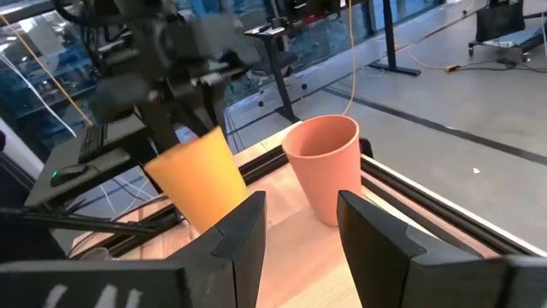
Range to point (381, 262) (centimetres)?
7cm.
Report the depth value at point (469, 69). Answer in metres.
2.85m.
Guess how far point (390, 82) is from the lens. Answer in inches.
125in.
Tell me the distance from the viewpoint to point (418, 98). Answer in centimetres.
268cm.
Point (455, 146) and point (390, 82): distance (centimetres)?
144cm.
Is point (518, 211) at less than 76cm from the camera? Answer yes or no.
No.
